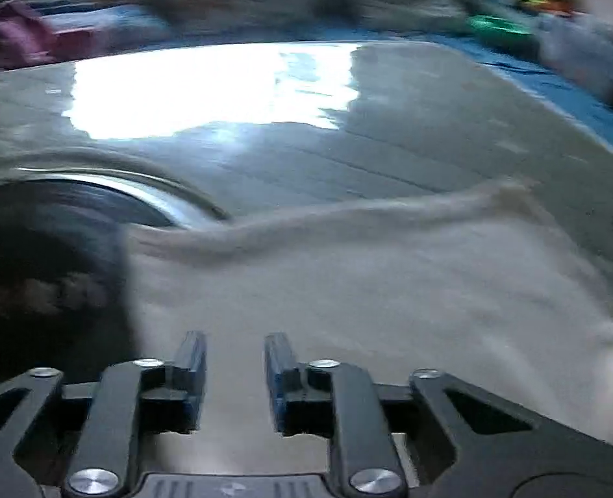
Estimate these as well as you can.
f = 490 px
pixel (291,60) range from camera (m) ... 0.507
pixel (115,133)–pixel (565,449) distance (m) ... 0.354
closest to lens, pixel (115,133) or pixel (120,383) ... pixel (120,383)
